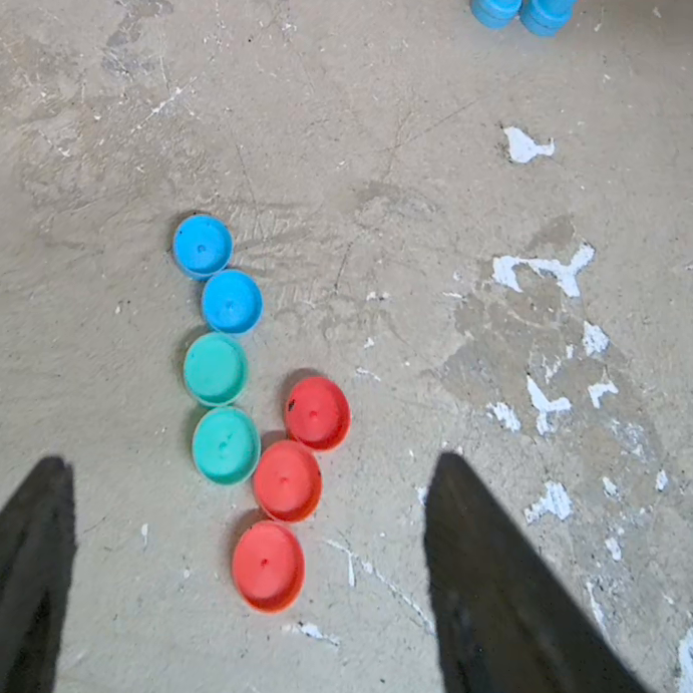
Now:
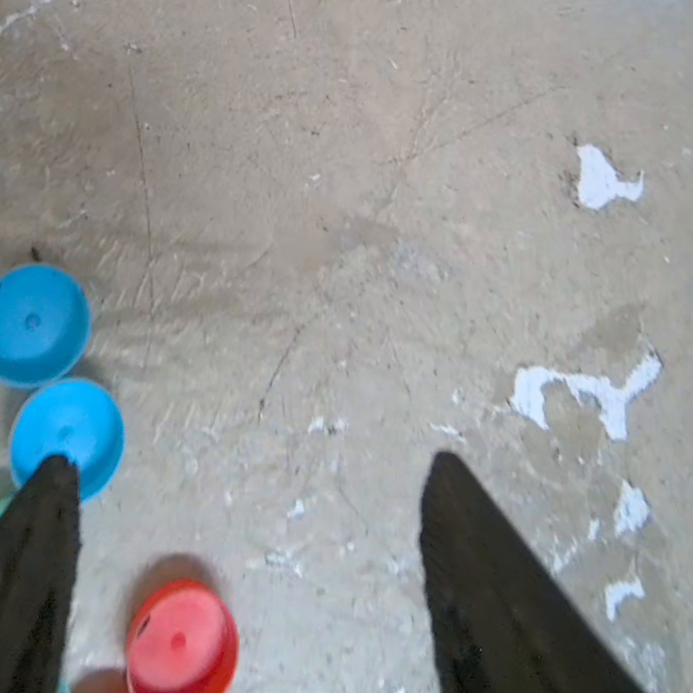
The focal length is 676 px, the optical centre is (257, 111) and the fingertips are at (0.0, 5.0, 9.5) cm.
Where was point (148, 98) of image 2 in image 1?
[240, 133]
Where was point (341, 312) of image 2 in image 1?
[373, 233]
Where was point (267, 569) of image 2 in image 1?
[358, 376]
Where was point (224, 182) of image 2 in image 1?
[289, 171]
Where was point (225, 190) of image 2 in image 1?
[291, 175]
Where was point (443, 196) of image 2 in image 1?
[422, 165]
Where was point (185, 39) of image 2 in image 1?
[254, 102]
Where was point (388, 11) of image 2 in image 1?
[366, 71]
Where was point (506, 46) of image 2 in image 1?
[443, 79]
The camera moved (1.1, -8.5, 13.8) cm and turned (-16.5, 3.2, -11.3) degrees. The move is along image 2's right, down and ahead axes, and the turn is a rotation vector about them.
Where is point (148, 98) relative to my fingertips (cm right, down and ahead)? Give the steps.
Match in image 1: (240, 133)
Lens distortion: small
Corrected for the turn = (240, 133) rotated by (16.5, -3.2, 11.3) degrees = (217, -72)
Parallax in y = -72 - 98 = -170 px
Pixels from centre = -72 - 111 = -183 px
Depth = (focal length * move down - pixels from centre * move ahead) / parallax = (676 * (-8.5) - (-183) * 13.8) / (-170) = (-5746 - (-2525.4)) / (-170) = -3220.6 / (-170) = 18.9 cm
Right of the camera = (x - centre x) * depth / focal length = (148 - 257) * 18.9 / 676 = -3.0 cm
Down from the camera = (y - centre y) * depth / focal length = (98 - 111) * 18.9 / 676 = -0.4 cm
Offset = (right, down, depth) - fingertips = (-3.0, -0.4, 18.9) - (0.0, 5.0, 9.5) = (-3.0, -5.4, 9.4) cm
Between the fingers? no
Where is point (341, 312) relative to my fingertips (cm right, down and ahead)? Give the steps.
Match in image 1: (373, 233)
Lens distortion: small
Corrected for the turn = (373, 233) rotated by (16.5, -3.2, 11.3) degrees = (327, 54)
Parallax in y = 54 - 312 = -258 px
Pixels from centre = 54 - 111 = -57 px
Depth = (focal length * move down - pixels from centre * move ahead) / parallax = (676 * (-8.5) - (-57) * 13.8) / (-258) = (-5746 - (-786.6)) / (-258) = -4959.4 / (-258) = 19.2 cm
Right of the camera: about 2.4 cm
Down from the camera: about 5.3 cm
Offset = (right, down, depth) - fingertips = (2.4, 5.3, 19.2) - (0.0, 5.0, 9.5) = (2.4, 0.3, 9.7) cm
Between the fingers? no
